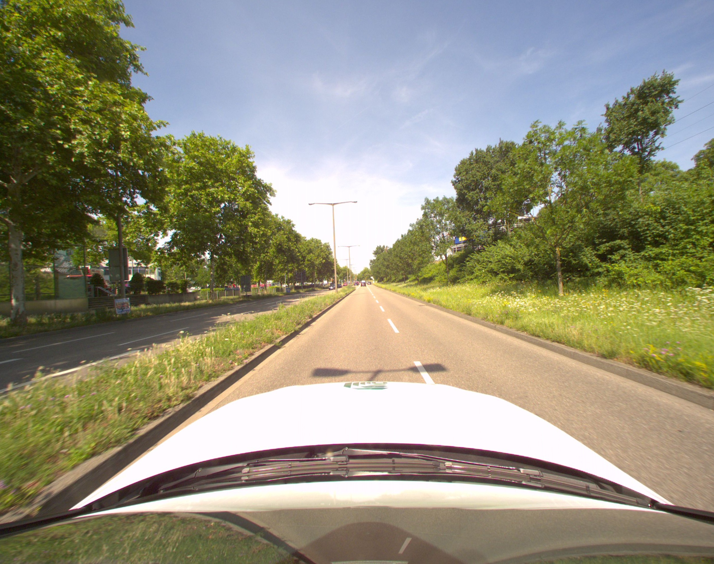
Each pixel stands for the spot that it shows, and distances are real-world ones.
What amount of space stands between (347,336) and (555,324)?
4992 mm

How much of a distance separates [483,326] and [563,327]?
281cm

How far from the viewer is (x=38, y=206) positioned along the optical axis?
1158 cm

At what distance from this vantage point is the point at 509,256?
1911 cm

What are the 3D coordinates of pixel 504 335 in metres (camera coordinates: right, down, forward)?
(3.88, 1.48, 7.29)

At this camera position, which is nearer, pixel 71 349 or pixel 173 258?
pixel 71 349

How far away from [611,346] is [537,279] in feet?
46.2

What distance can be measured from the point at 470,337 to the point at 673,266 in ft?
28.0

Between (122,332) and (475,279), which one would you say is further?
(475,279)

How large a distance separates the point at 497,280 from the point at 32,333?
23.9 m

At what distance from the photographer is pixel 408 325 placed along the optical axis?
9.23 m

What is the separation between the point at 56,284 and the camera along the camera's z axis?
68.4 feet

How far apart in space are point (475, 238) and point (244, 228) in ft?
77.7

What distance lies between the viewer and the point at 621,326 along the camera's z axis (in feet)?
17.2

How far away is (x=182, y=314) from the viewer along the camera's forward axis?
1746 cm

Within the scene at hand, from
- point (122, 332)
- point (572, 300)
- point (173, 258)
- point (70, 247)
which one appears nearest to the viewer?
point (122, 332)

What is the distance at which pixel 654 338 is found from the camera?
15.0 feet

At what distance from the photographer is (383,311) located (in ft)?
44.9

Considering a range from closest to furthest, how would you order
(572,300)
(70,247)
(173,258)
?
(572,300) → (70,247) → (173,258)

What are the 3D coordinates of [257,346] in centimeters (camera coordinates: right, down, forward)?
(-223, 139, 568)

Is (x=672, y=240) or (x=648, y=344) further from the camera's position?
(x=672, y=240)

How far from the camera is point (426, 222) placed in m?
25.2

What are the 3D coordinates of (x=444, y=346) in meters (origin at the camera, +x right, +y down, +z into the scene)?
(1.91, 1.50, 6.18)
